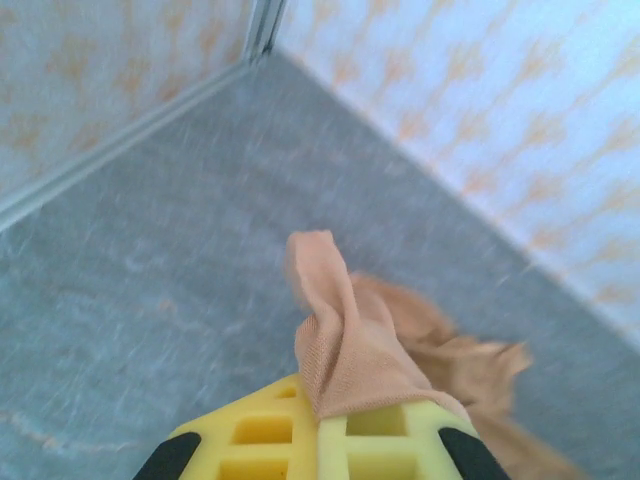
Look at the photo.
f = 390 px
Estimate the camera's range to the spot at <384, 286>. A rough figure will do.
Around 520mm

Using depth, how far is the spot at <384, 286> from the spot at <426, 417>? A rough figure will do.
Around 459mm

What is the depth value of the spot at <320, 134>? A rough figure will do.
Around 598mm

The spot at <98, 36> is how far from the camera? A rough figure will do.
Around 403mm

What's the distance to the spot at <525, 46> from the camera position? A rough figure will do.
Around 475mm

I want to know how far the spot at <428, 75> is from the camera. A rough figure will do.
Around 562mm

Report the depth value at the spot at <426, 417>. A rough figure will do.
Around 68mm

